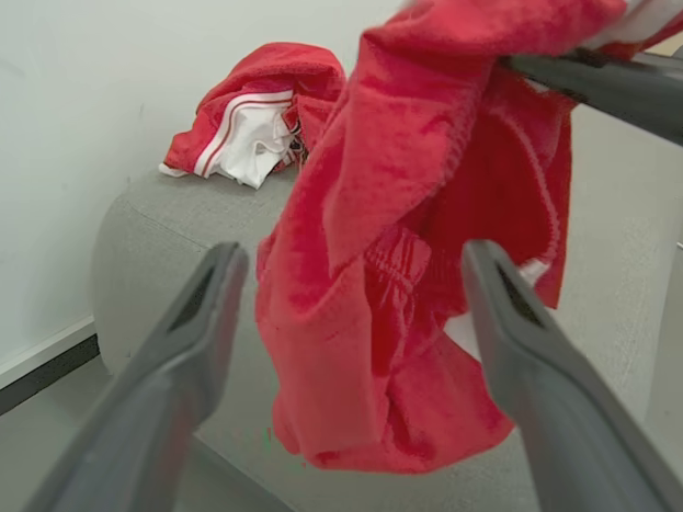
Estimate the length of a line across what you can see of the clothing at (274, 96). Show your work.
True span ≈ 16.0 cm
Edges: (219, 172), (313, 46)
Span in pixels = √((313 - 219)² + (172 - 46)²) = 157 px
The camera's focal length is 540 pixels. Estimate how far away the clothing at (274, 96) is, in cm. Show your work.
Depth = focal length × true span / span in pixels = 540 × 16.0 / 157 = 55.0 cm
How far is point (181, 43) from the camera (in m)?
0.742
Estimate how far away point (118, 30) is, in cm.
65.5
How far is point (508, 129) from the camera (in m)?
0.167
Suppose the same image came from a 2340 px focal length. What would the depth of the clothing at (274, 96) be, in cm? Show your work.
Depth = focal length × true span / span in pixels = 2340 × 16.0 / 157 = 238.5 cm
